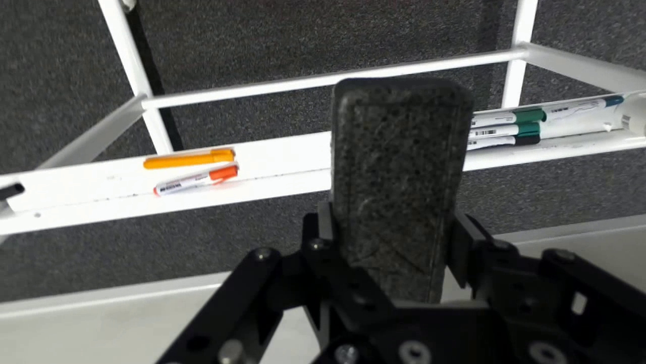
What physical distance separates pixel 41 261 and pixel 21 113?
0.74 metres

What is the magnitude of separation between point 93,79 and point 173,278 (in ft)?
3.20

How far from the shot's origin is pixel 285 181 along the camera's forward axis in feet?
1.84

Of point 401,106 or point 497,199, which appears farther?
point 497,199

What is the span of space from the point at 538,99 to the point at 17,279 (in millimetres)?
2458

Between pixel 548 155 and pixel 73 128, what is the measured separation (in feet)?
4.90

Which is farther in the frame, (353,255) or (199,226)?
(199,226)

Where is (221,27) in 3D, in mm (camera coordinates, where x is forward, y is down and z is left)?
(1160, -517, 322)

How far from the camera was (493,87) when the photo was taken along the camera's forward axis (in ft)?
4.36

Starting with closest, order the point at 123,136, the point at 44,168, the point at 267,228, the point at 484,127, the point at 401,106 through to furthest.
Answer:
the point at 401,106
the point at 484,127
the point at 44,168
the point at 123,136
the point at 267,228

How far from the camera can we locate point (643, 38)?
4.230ft

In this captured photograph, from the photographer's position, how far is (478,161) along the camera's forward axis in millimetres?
558

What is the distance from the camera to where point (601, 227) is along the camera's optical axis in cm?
37.9

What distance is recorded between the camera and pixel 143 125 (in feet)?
4.32

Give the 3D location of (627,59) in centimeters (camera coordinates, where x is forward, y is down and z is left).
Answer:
(132.8, -46.6, -118.9)

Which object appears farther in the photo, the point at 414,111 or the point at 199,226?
the point at 199,226

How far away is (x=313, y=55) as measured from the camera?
4.024 ft

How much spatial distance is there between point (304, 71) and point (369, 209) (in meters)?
1.18

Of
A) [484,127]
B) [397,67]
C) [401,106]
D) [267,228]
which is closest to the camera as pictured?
[401,106]

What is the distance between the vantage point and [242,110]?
1306mm

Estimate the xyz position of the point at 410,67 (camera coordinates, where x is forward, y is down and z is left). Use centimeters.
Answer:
(111.1, -36.6, -29.7)

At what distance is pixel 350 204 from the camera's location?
143mm

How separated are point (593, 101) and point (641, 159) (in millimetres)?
1445
